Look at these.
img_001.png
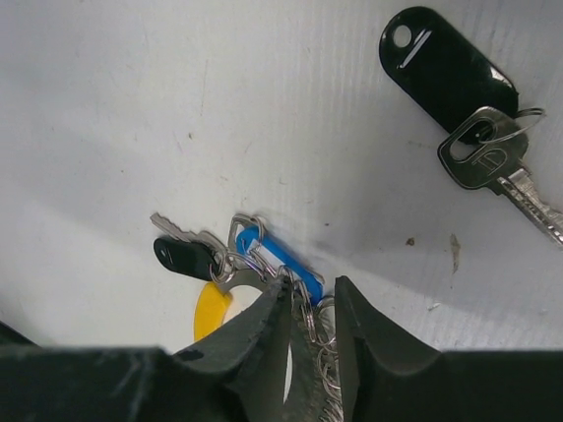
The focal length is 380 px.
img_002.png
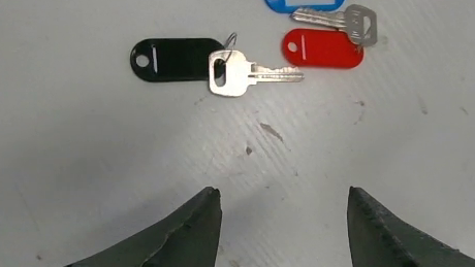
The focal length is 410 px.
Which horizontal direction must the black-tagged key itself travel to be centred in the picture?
Right.

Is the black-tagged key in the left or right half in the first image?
Right.

